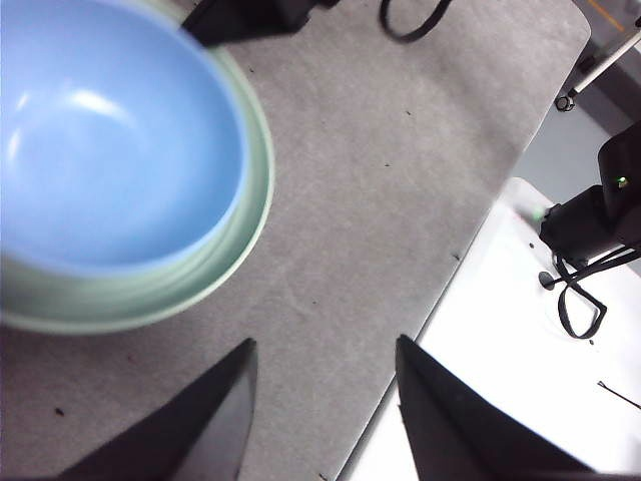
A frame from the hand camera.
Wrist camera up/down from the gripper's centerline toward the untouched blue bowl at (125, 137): Up.
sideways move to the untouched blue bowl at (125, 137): 119 mm to the left.
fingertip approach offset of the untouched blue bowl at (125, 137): 167 mm.
